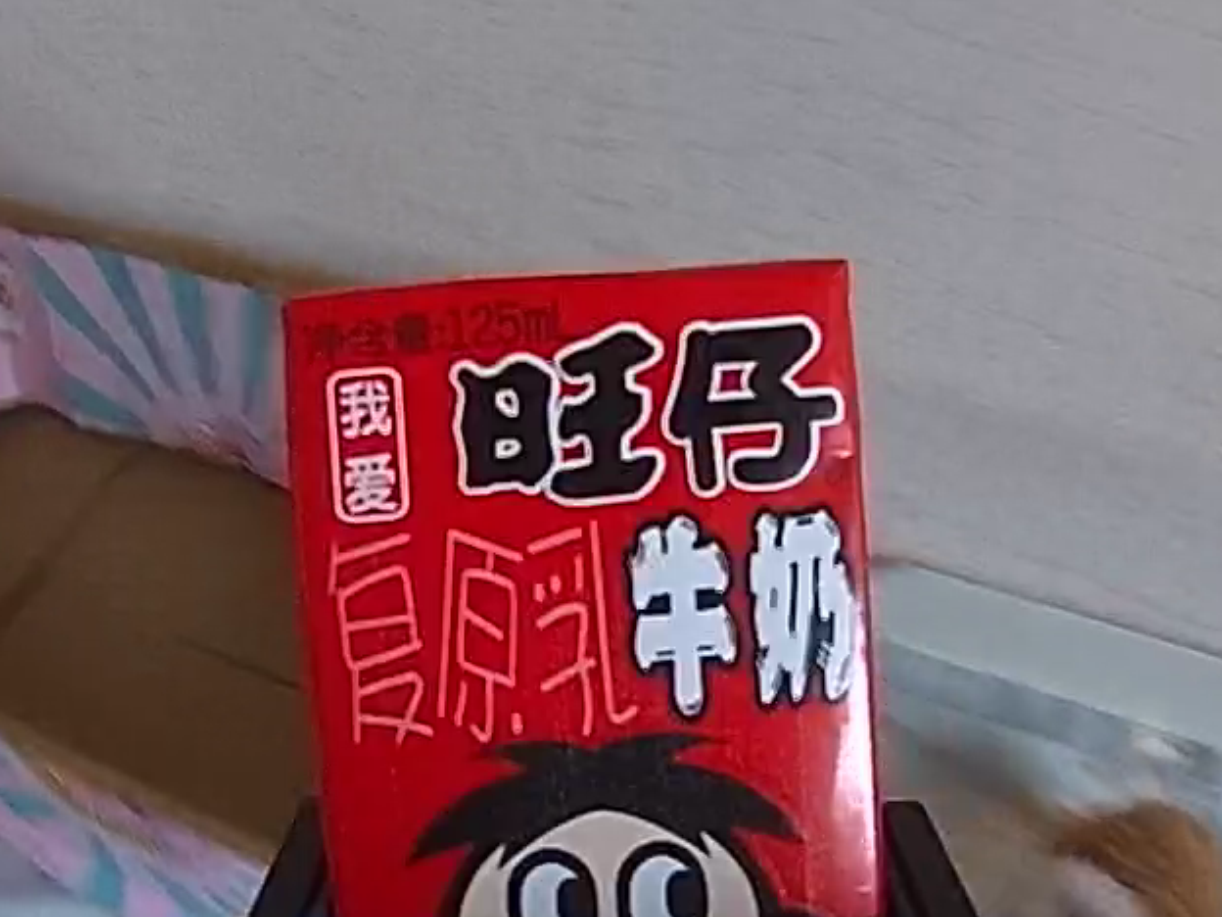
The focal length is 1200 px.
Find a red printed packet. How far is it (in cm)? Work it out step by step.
Position in the image: (578, 502)
Endpoints: (321, 762), (868, 729)
Span in the image = √((868 - 321)² + (762 - 729)²) = 548 px
True span ≈ 4.7 cm
Depth = focal length · true span / span in the image = 1200 · 4.7 / 548 = 10.3 cm
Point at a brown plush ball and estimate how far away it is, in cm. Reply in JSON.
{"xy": [1154, 847], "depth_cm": 27.7}
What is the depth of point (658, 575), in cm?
10.0
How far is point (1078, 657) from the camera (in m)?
0.36
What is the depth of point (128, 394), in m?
0.41
